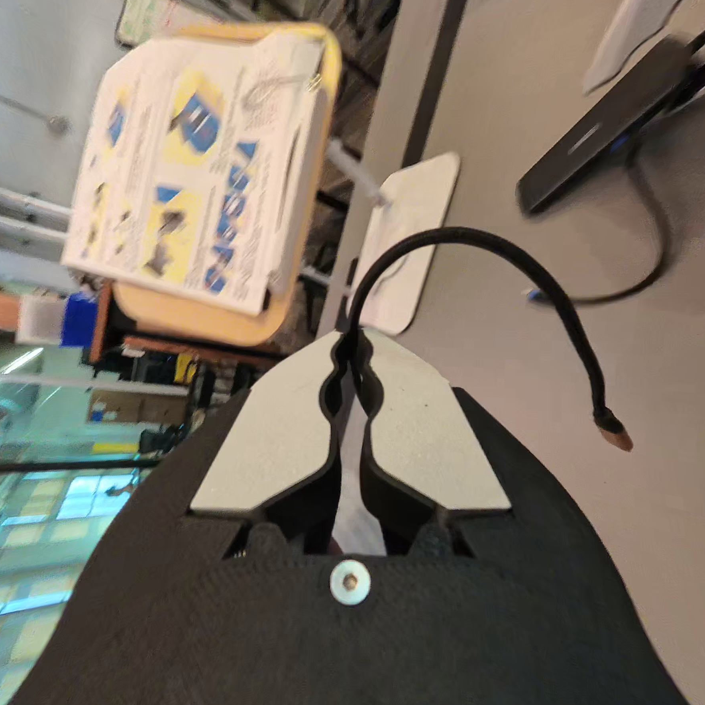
pixel (106, 36) further than 600 centimeters from cam
Answer yes or no.
no
how about pixel (491, 357), is it farther than 21 centimeters from the camera
Answer yes or no.
yes
What's the depth to the grey table at (550, 350)?
Approximately 26.3 centimeters.
Which of pixel (346, 37) and pixel (268, 456) is the camera farther from?
Pixel (346, 37) is deeper.
Checking: how far is pixel (268, 456) from the grey table at (550, 350)?
About 26.4 centimeters, straight-line.
Which lies at the greater depth: pixel (80, 57) or pixel (236, 132)?
Looks like pixel (80, 57).
